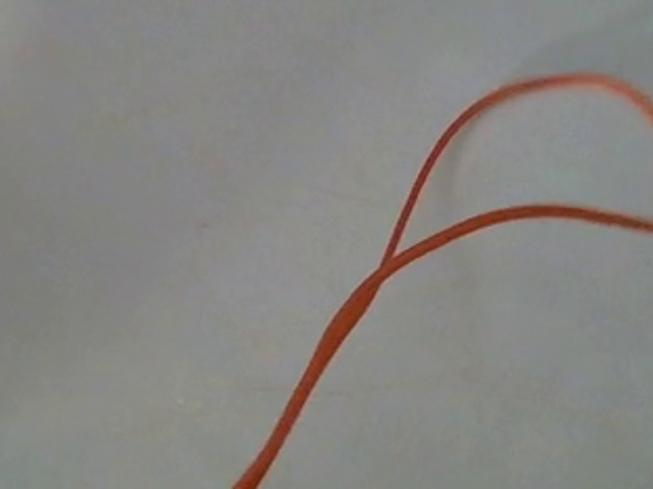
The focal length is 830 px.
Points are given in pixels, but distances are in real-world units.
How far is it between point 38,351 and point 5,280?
0.101 ft

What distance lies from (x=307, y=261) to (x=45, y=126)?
0.115 metres

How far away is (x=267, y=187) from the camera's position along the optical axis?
0.201 metres

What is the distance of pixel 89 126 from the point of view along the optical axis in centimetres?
24.3

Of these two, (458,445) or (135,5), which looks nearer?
(458,445)

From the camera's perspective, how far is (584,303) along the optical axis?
157 mm

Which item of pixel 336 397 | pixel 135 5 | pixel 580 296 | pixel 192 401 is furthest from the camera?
pixel 135 5

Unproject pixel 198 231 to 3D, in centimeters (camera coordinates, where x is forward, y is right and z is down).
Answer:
(21.2, -3.3, -0.3)

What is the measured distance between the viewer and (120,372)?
0.219m

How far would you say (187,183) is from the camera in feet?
0.710

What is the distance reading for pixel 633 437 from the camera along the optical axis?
0.490 ft

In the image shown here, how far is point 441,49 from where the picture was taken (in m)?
0.182

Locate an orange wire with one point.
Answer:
[376, 280]

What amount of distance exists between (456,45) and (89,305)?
0.123 meters

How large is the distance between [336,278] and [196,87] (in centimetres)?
7.1

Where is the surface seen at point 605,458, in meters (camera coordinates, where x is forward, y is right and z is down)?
(0.151, 0.048, 0.037)

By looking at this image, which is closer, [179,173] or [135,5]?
[179,173]

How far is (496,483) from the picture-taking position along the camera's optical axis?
0.160 metres
